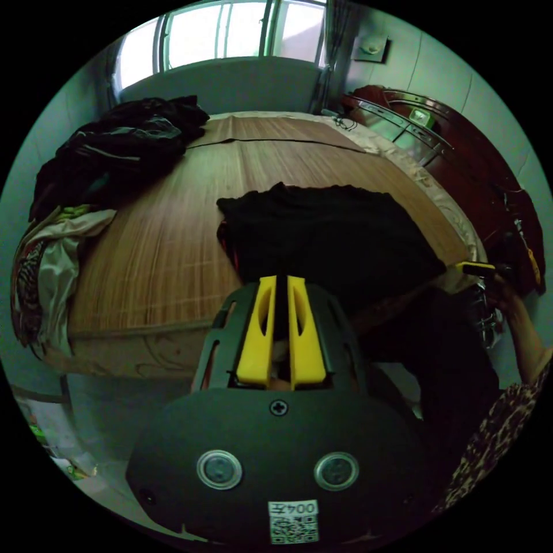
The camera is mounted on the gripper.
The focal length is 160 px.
<question>Let me know the depth of the spot at pixel (375, 266).
[A] 26.7cm
[B] 15.2cm</question>
<answer>A</answer>
<question>Of the two, the spot at pixel (161, 356) and the spot at pixel (246, 347), which is closest to the camera?
[A] the spot at pixel (161, 356)
[B] the spot at pixel (246, 347)</question>
<answer>B</answer>
<question>Given the spot at pixel (383, 313) and the spot at pixel (325, 328), return the one farther from the camera.
[A] the spot at pixel (325, 328)
[B] the spot at pixel (383, 313)</question>
<answer>B</answer>
<question>At what distance from the camera does the spot at pixel (260, 205) appear?
[A] 31.2cm
[B] 54.9cm</question>
<answer>A</answer>
